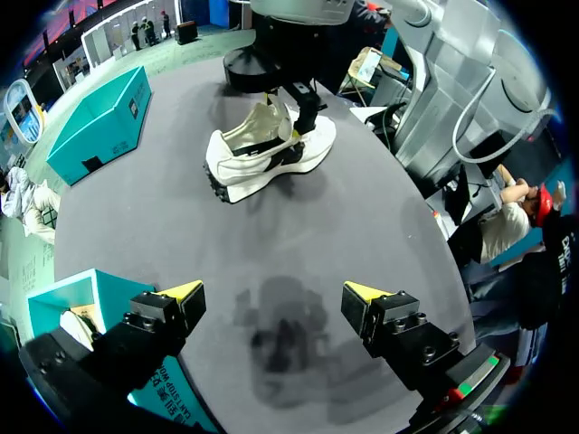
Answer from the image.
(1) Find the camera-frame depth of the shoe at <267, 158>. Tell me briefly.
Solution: The depth at the shoe at <267, 158> is 290 millimetres.
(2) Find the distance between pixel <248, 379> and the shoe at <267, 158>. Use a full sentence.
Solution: The distance of pixel <248, 379> from the shoe at <267, 158> is about 348 millimetres.
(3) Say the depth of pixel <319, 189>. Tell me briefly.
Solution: Along the camera's viewing axis, pixel <319, 189> is 362 millimetres out.
